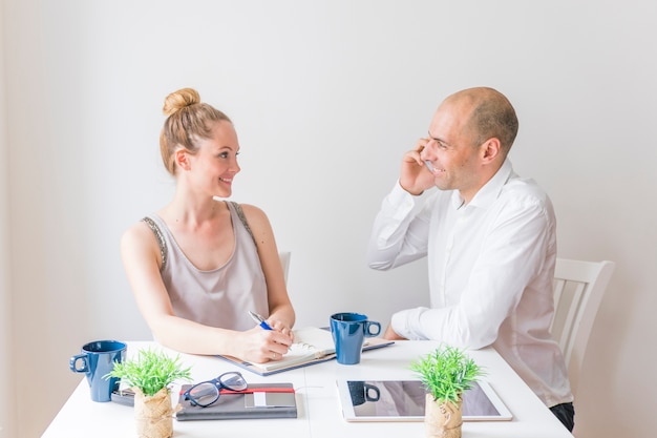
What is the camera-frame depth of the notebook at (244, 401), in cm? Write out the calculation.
Opposite edges: (178, 404), (296, 401)
Real size across the line of sight ~ 19.6 cm
Size in pixels = sqrt((296 - 178)**2 + (404 - 401)**2) = 118 px
Focal length ~ 750 px
Depth = focal length * real size / size in pixels = 750 * 19.6 / 118 = 124.6 cm
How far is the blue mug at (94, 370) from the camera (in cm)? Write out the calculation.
Opposite edges: (99, 340), (99, 402)
Real size across the line of sight ~ 10.9 cm
Size in pixels = 402 - 340 = 62 px
Depth = focal length * real size / size in pixels = 750 * 10.9 / 62 = 131.9 cm
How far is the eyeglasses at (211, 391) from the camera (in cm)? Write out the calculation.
Opposite edges: (184, 400), (244, 378)
Real size across the line of sight ~ 11.2 cm
Size in pixels = sqrt((244 - 184)**2 + (400 - 378)**2) = 64 px
Depth = focal length * real size / size in pixels = 750 * 11.2 / 64 = 131.2 cm
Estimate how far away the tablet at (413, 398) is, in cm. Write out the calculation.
Opposite edges: (339, 400), (503, 401)
Real size across the line of sight ~ 28.5 cm
Size in pixels = sqrt((503 - 339)**2 + (401 - 400)**2) = 164 px
Depth = focal length * real size / size in pixels = 750 * 28.5 / 164 = 130.3 cm
